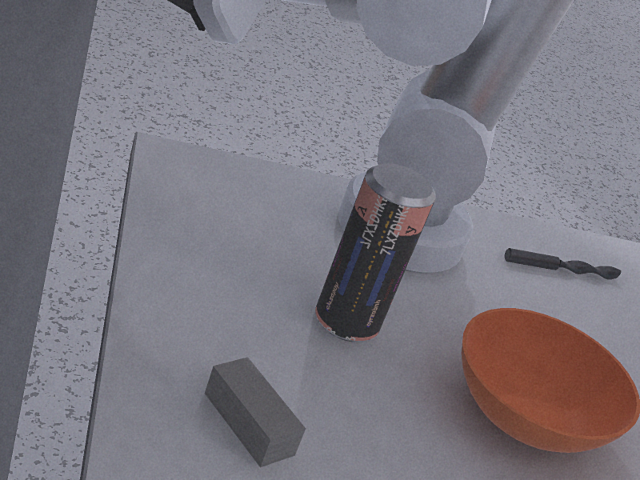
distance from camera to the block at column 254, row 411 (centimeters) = 65
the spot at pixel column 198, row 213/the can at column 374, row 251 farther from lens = spot at pixel column 198, row 213
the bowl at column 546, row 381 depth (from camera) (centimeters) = 80
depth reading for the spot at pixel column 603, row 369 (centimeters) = 79
